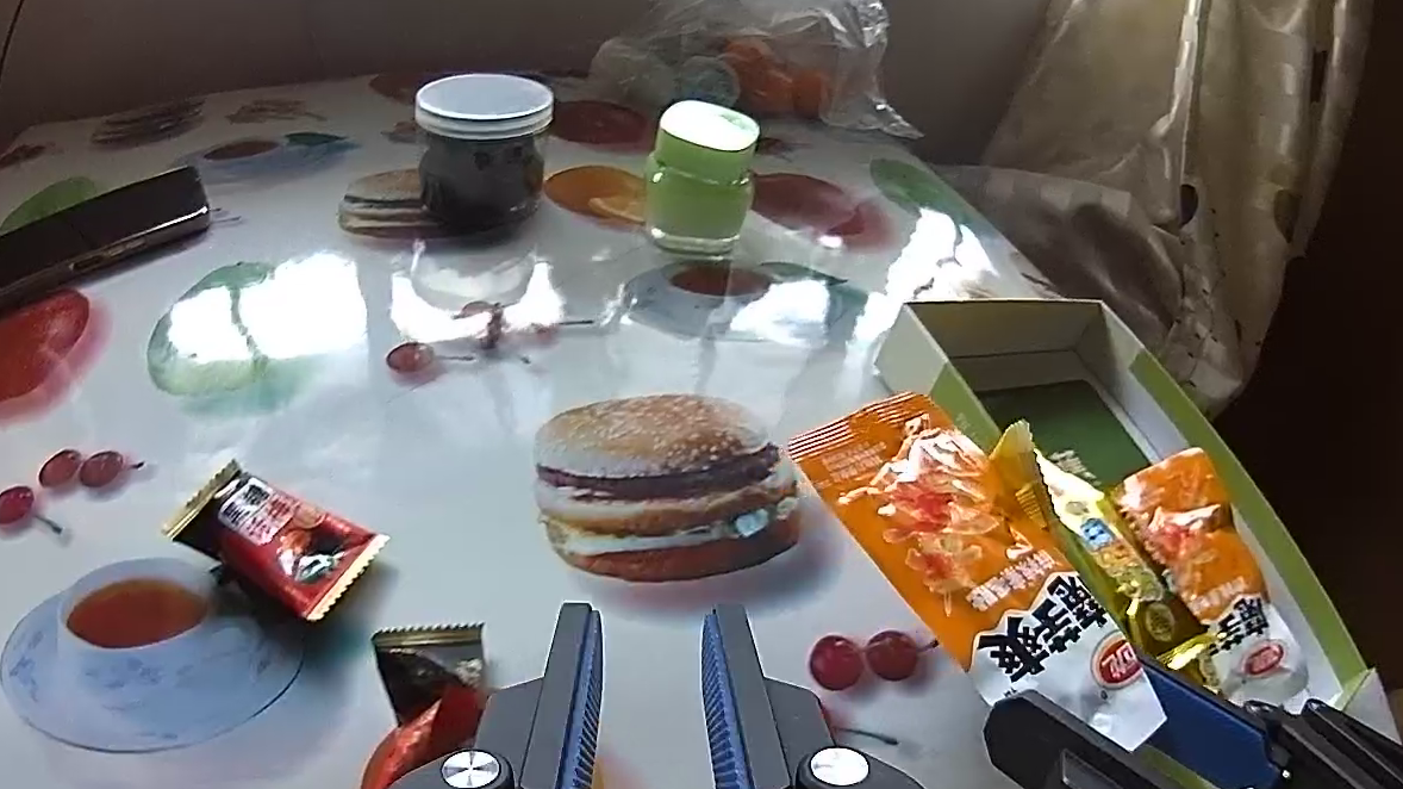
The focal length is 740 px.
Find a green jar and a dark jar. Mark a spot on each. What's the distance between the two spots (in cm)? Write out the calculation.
Green jar: at (698, 187), depth ≈ 33.5 cm
Dark jar: at (480, 171), depth ≈ 33.9 cm
Offset in the image plane ≈ 10.7 cm
Depth offset = 33.9 - 33.5 = 0.4 cm
Straight-line distance = √(offset in the image plane² + depth offset²) = √(10.7² + 0.4²) = 10.7 cm
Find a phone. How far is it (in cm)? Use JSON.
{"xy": [30, 262], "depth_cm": 27.1}
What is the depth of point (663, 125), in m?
0.325
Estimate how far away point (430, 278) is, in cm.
31.6
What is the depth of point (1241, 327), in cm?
54.4
